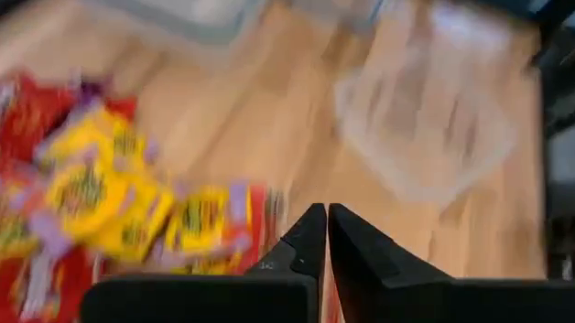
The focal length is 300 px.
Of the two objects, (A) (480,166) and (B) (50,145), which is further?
(A) (480,166)

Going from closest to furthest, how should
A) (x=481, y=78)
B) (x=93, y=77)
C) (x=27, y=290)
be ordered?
1. (x=27, y=290)
2. (x=93, y=77)
3. (x=481, y=78)

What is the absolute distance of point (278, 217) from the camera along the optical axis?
1.068 ft

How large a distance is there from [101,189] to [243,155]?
0.15 m

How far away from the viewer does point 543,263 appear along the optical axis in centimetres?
35.6

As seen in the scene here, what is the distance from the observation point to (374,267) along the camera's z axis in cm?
6.0

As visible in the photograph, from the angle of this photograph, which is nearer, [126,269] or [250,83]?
[126,269]

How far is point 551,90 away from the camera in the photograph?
48.5 cm

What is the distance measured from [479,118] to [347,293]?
18.36 inches

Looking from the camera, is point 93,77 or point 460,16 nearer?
point 93,77

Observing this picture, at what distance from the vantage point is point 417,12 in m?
0.52

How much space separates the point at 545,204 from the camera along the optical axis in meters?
0.39

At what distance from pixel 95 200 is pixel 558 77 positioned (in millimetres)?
688

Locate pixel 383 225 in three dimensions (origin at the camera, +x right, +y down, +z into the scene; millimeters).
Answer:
(111, 75, 343)

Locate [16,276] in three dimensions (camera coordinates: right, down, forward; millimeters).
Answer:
(-223, 95, 242)

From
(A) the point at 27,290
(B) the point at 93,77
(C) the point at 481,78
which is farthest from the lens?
(C) the point at 481,78

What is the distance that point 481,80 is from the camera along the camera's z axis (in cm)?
47.4

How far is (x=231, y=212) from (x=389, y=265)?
249 millimetres

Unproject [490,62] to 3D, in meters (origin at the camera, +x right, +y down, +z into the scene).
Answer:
(0.344, -0.168, 0.496)

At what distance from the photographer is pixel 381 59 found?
17.88 inches

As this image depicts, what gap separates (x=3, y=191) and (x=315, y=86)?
350mm

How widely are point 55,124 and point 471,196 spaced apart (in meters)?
0.49

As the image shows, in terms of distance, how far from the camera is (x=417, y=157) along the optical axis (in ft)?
1.28
